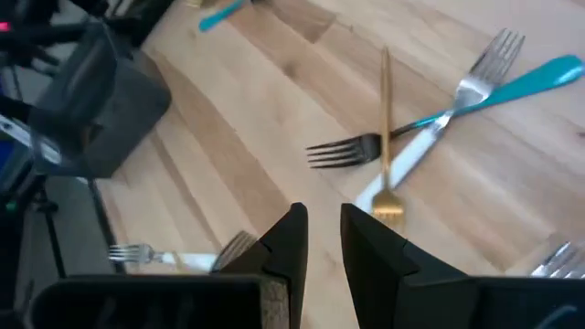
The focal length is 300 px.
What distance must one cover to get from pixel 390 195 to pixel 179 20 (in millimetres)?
418

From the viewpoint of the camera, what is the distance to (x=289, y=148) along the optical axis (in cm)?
30.4

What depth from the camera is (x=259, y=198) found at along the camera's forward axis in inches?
12.12

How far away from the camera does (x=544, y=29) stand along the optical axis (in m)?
0.218

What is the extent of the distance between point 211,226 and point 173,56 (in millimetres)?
273

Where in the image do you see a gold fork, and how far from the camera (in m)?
(384,129), 0.258 m

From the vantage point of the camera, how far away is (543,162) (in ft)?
0.658

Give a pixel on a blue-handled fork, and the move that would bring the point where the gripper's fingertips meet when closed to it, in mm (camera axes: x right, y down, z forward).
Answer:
(512, 84), offset (148, -79, 109)

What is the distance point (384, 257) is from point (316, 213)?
0.208 metres

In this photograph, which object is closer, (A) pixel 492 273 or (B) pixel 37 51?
(A) pixel 492 273

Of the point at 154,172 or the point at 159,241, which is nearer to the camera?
the point at 159,241

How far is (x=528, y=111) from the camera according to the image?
21.1 centimetres

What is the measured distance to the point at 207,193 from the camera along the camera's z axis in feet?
1.132

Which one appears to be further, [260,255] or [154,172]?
[154,172]

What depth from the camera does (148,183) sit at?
0.401 meters

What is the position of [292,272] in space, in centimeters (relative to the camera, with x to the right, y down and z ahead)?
(-0.1, 2.2, 6.2)

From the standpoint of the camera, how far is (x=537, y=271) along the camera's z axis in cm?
19.0

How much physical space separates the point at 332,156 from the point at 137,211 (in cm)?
28.5

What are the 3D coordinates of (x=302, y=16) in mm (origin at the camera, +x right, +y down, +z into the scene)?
(5, -169, 336)
